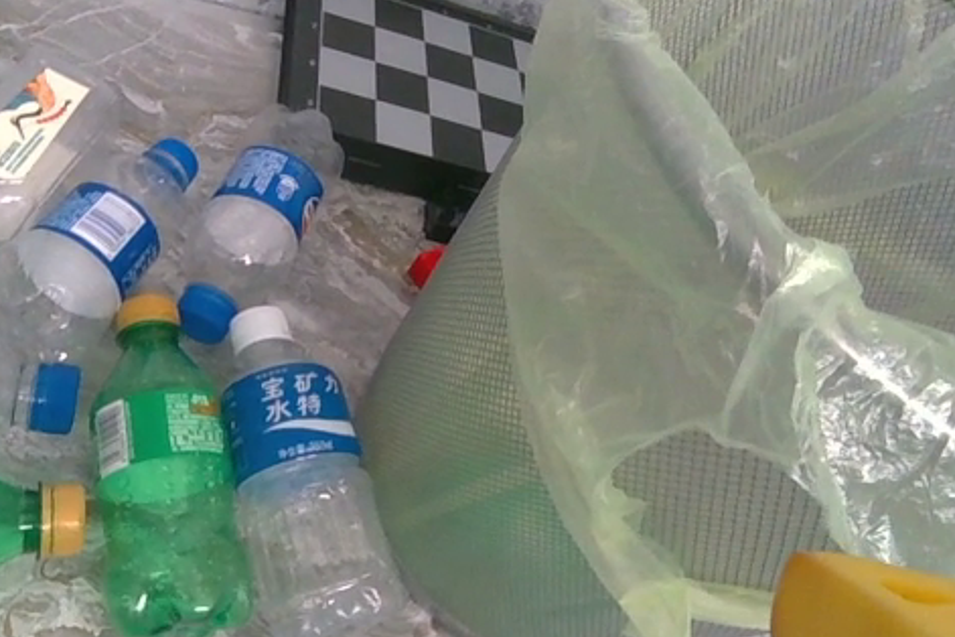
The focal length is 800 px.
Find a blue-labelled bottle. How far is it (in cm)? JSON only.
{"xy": [307, 516], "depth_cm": 34.9}
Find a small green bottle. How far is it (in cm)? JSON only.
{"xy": [177, 581], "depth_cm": 31.3}
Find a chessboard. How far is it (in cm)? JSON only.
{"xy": [416, 78], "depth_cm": 56.6}
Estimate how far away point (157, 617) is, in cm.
31.1
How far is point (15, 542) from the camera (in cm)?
31.8
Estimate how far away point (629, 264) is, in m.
0.196
